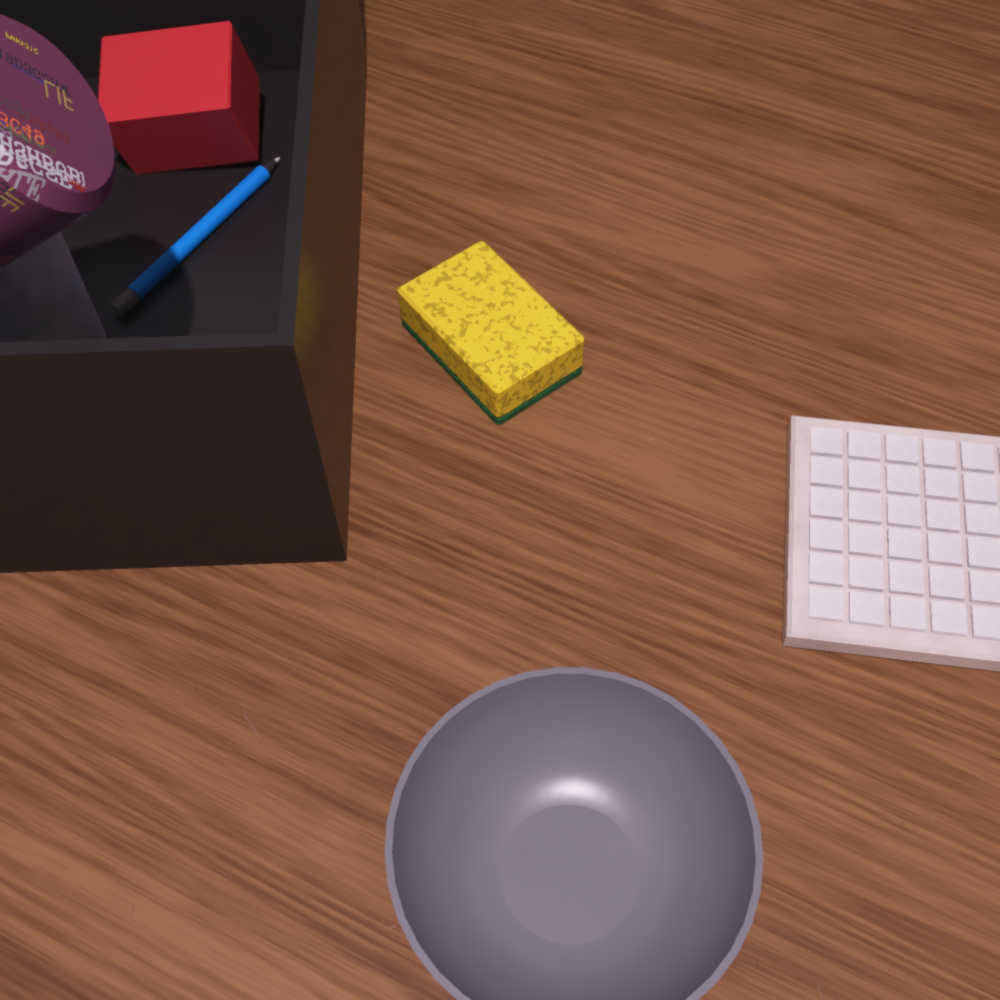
distance from camera to the pen located at (x=192, y=239) (inches)? No need to be exact. Return JSON.
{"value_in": 29}
What's the depth of the bowl located at (x=573, y=844) in this frame (inches)? No need to be exact. Return JSON.
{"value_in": 21}
Judging by depth only, is the block located at (x=180, y=97) nearer to the viewer than the surface at (x=431, y=701)? Return JSON.
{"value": false}
Okay, the sponge located at (x=491, y=331) versus the surface at (x=394, y=800): which one's closer to the camera? Return JSON.
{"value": "surface at (x=394, y=800)"}
